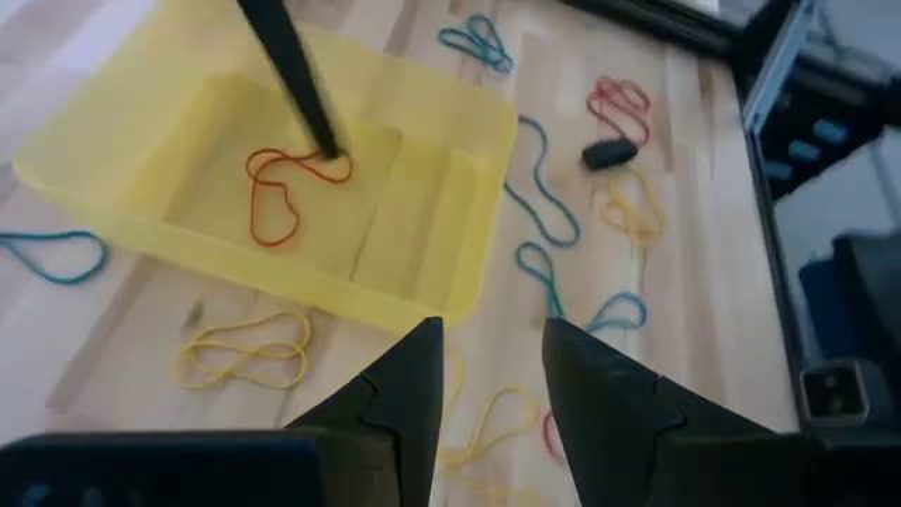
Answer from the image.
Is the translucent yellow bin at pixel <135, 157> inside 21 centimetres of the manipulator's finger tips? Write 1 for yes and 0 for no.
0
